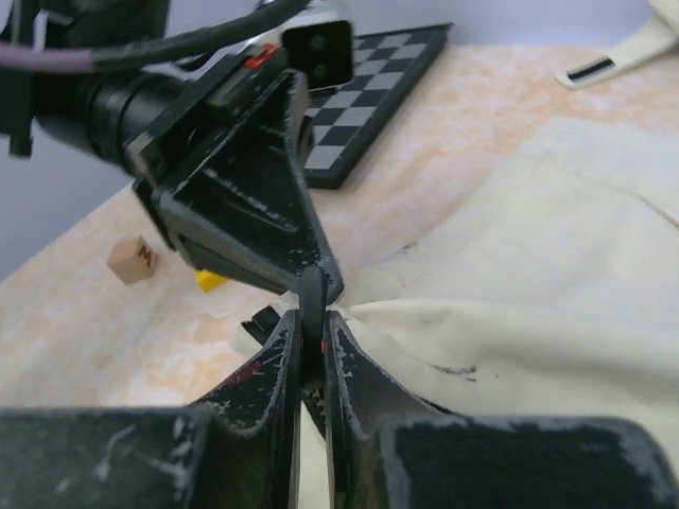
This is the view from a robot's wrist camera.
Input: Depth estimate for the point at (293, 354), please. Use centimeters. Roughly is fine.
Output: 10 cm
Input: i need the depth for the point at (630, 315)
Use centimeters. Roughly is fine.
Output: 25 cm
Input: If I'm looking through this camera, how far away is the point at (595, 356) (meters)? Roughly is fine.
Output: 0.20 m
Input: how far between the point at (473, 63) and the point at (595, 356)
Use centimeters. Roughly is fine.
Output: 43 cm
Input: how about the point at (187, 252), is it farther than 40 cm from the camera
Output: nope
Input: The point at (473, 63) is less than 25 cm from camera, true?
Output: nope
